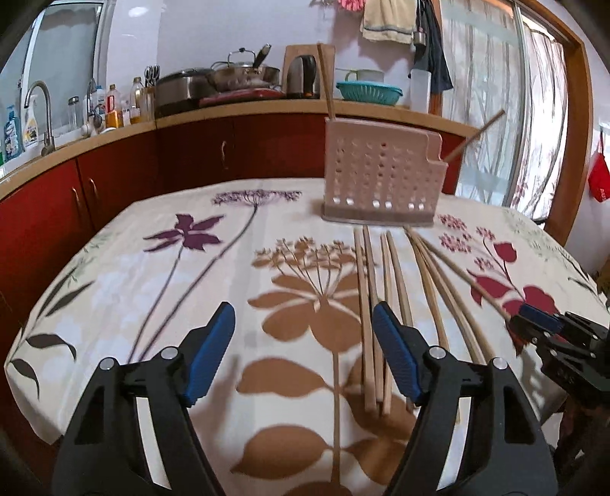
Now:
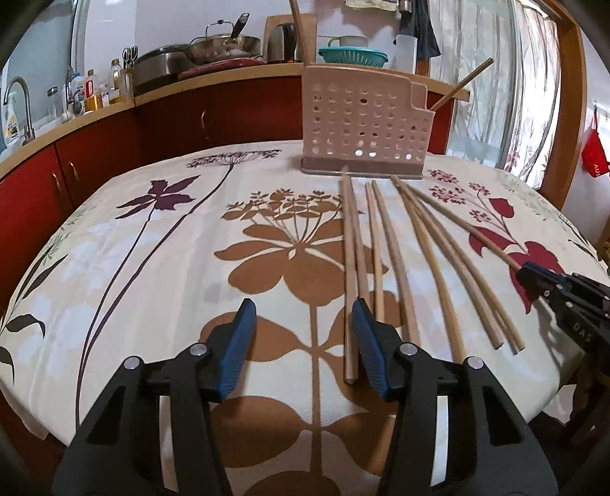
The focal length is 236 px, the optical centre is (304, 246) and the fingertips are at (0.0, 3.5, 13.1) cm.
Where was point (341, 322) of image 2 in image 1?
[360, 366]
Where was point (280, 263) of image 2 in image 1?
[307, 314]
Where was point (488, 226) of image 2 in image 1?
[490, 274]
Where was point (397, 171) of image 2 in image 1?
[410, 220]
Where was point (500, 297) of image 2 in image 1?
[493, 345]
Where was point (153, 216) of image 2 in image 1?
[183, 255]
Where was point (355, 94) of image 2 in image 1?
[375, 149]
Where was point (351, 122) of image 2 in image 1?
[370, 175]
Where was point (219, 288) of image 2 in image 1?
[255, 334]
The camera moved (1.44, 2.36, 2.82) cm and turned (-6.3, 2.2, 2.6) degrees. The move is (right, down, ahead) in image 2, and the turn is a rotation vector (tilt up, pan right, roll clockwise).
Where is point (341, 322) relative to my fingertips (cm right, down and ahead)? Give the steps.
Match in image 1: (360, 366)
Lens distortion: too large to triangulate
Estimated depth ~ 13.4 cm
Right of the camera ~ 2.2 cm
Down from the camera ~ 4.5 cm
Offset = (right, down, depth) - fingertips = (2.2, 4.5, 13.4) - (0.0, 3.5, 13.1) = (2.2, 1.0, 0.3) cm
If I closed now, would that point be between the fingertips? maybe
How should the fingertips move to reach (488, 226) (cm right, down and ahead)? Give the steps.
Match in image 1: (490, 274)
Lens distortion: too large to triangulate
Estimated depth ~ 21.9 cm
Right of the camera ~ 22.2 cm
Down from the camera ~ -2.4 cm
Offset = (right, down, depth) - fingertips = (22.2, -2.4, 21.9) - (0.0, 3.5, 13.1) = (22.2, -5.9, 8.8) cm
If I closed now, would that point be between the fingertips? no
